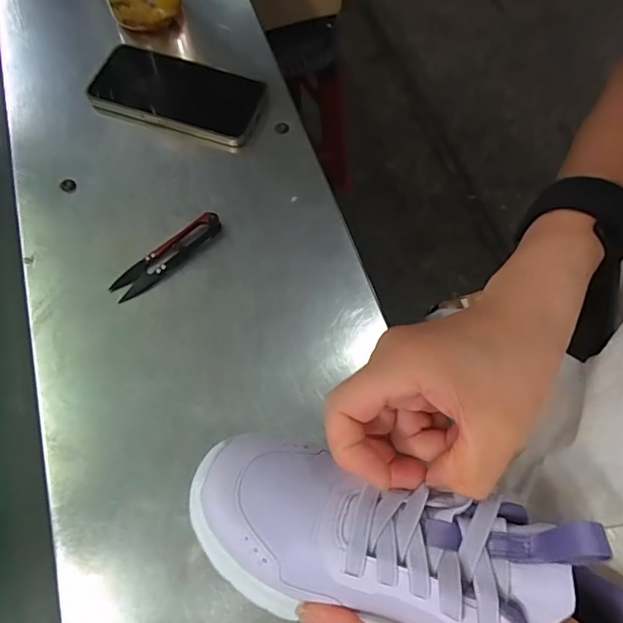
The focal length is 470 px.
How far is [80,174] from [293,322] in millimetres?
239

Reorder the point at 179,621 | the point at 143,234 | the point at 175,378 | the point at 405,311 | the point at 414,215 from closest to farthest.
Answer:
the point at 179,621 → the point at 175,378 → the point at 143,234 → the point at 405,311 → the point at 414,215

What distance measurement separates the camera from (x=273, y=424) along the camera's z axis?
33.9cm

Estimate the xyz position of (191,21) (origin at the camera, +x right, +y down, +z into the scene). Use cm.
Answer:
(-12.7, -30.7, 49.6)

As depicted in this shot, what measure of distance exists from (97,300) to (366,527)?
271mm

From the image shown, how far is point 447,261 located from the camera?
3.847 feet

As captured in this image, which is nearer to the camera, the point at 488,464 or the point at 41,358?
the point at 488,464

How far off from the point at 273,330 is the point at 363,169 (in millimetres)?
980

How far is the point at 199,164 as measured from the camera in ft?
1.388

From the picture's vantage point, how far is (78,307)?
367 mm

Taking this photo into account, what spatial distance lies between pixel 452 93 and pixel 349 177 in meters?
0.382

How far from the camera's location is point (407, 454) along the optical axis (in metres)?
0.230

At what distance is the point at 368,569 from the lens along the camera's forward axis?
19.8 cm

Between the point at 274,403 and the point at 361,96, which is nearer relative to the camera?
the point at 274,403

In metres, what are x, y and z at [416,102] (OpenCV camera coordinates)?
(0.291, -0.580, 1.301)

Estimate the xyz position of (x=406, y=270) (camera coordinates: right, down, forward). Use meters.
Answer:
(0.235, -0.103, 1.163)

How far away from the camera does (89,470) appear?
1.050 ft

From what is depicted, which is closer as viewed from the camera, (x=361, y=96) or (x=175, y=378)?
(x=175, y=378)

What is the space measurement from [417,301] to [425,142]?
47.5cm

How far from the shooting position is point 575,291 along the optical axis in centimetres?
22.0

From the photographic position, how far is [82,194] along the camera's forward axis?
413 millimetres

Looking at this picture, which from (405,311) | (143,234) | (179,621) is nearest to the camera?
(179,621)

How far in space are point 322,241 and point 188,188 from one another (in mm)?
128
